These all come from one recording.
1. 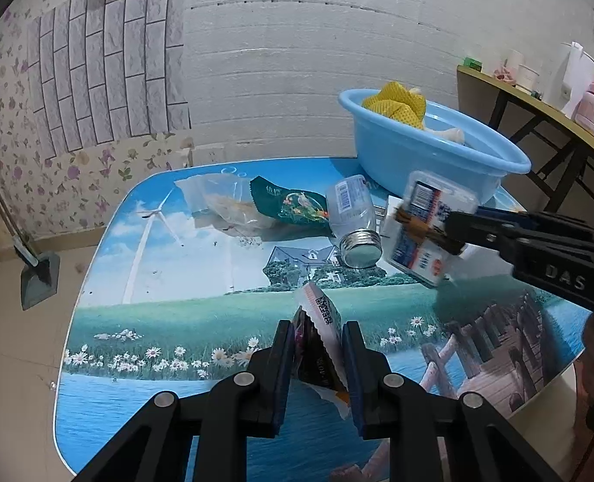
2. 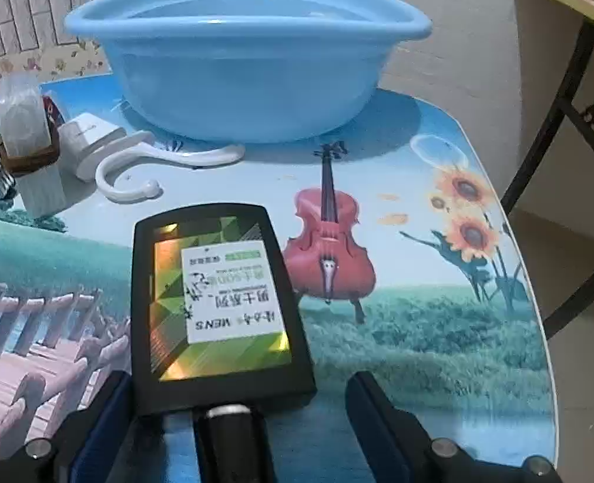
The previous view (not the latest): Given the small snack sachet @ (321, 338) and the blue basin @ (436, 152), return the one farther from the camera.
I'd go with the blue basin.

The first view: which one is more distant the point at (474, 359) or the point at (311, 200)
The point at (311, 200) is further away.

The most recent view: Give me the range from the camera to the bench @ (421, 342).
5.8 inches from the camera.

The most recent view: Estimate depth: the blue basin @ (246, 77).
Approximately 6.8 inches.

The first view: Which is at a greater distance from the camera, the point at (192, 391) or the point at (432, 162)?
The point at (432, 162) is the farther one.

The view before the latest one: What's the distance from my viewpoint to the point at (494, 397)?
The point at (494, 397) sits about 4.7 inches away.

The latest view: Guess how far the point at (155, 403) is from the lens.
About 3.8 inches from the camera.

